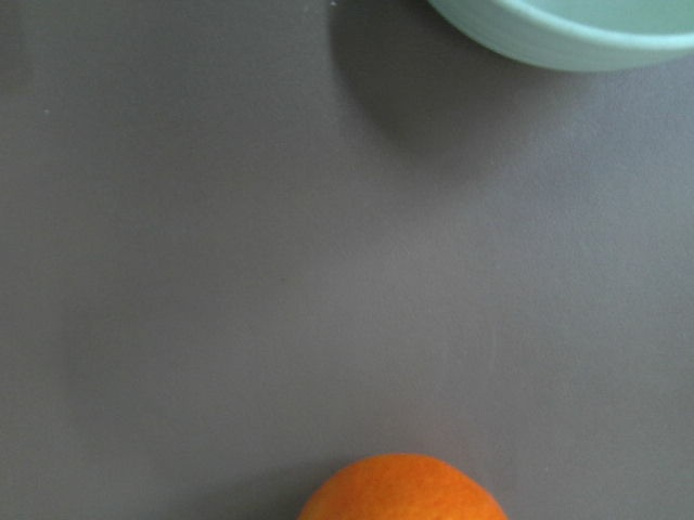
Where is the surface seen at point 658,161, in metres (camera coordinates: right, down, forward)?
(0.107, -0.033, 0.173)

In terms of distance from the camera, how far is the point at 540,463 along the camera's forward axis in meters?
0.166

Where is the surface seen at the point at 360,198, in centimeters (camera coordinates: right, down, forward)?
(0.4, -2.0, 16.8)

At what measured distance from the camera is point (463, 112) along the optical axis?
0.561 feet

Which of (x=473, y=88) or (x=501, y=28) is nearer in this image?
(x=501, y=28)

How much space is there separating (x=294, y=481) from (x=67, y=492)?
7.2 cm

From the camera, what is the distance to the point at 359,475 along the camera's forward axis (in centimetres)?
13.8

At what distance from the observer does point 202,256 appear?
16.5cm

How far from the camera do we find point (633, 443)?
0.168 metres

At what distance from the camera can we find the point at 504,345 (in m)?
0.168

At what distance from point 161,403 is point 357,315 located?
69 mm

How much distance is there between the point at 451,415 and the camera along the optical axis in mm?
166

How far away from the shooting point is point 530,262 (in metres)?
0.169

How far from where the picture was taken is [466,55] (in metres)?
0.172

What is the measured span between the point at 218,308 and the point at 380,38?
0.106m

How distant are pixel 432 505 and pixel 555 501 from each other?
0.067m

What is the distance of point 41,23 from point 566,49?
16.4 centimetres

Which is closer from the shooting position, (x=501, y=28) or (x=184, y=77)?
(x=501, y=28)

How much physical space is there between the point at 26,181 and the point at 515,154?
16.3cm

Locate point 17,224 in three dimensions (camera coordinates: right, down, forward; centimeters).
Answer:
(-10.7, -1.1, 16.3)
